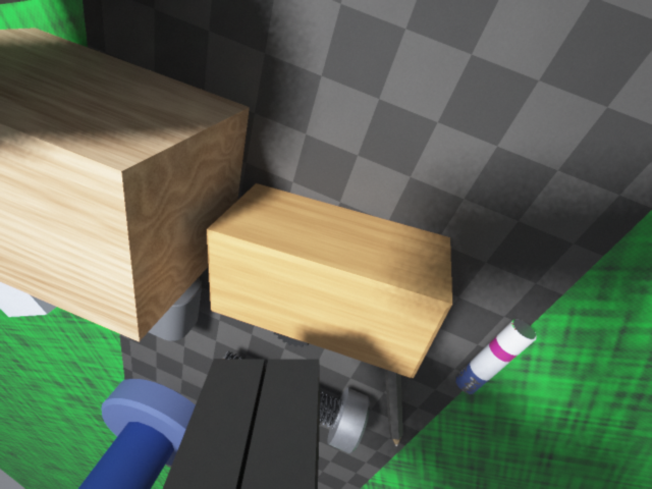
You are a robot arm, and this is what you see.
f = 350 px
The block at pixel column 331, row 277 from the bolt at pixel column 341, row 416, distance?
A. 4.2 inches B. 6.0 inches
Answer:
A. 4.2 inches
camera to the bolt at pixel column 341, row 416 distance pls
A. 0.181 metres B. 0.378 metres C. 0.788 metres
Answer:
A. 0.181 metres
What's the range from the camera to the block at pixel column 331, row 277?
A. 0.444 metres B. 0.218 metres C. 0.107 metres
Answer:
C. 0.107 metres
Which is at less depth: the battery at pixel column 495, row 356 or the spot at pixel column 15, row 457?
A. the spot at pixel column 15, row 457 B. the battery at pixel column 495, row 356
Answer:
B. the battery at pixel column 495, row 356
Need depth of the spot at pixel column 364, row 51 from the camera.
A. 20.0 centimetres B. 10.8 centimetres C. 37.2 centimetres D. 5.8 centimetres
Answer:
B. 10.8 centimetres
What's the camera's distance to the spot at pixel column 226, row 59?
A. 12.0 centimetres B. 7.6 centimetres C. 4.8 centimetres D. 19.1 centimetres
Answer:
A. 12.0 centimetres
